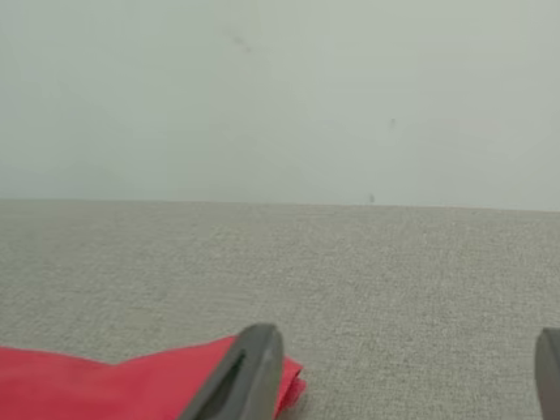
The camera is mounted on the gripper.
Prompt: Estimate depth: the surface at (354, 116). [centimetres] Digits only.
Response: 69.1

Prompt: Give me the direct distance from the surface at (320, 359) to the surface at (176, 50). [centimetres] Digits only.
Response: 51.2

Prompt: Calculate the distance from the surface at (354, 116) to the surface at (329, 161). [centimetres] Digits only.
Response: 6.0

Prompt: Work out how far the surface at (131, 97) is from the camera's viewpoint. [centimetres] Digits only.
Response: 75.8

Prompt: Determine the distance from the surface at (62, 286) to the surface at (131, 97). [centimetres] Digits only.
Response: 43.1

Prompt: How far away does the surface at (48, 176) sit from the point where this was shot? [centimetres] Digits only.
Response: 84.0

Prompt: what is distance of the surface at (320, 359) to the camera
[centimetres] Digits only.
Response: 27.6

